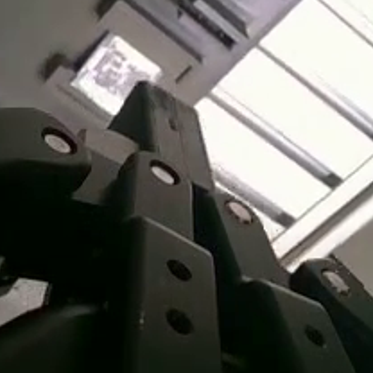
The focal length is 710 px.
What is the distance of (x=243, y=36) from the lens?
1.187 feet

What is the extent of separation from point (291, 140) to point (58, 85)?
5.46 inches

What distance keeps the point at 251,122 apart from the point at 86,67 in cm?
10.2

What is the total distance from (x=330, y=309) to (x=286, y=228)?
1.126 ft

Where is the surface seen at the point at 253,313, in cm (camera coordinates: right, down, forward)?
(0.9, 1.7, 9.7)

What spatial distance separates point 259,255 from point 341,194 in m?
0.333

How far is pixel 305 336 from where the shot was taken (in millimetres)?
92

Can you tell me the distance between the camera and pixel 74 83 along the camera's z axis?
0.362 m

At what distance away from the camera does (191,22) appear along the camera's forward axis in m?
0.355

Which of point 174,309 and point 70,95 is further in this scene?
point 70,95

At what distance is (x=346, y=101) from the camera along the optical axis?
1.314 feet

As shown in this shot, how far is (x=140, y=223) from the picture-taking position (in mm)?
97

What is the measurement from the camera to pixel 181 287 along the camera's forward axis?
8.9 cm

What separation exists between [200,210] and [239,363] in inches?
1.38

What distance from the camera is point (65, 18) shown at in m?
0.351

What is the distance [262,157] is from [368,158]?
0.062 m

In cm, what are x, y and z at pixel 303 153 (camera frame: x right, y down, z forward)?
(6.8, -2.0, 42.0)

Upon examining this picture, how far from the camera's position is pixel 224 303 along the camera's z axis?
10.5cm

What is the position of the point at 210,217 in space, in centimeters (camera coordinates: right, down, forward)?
(0.4, 0.5, 12.0)
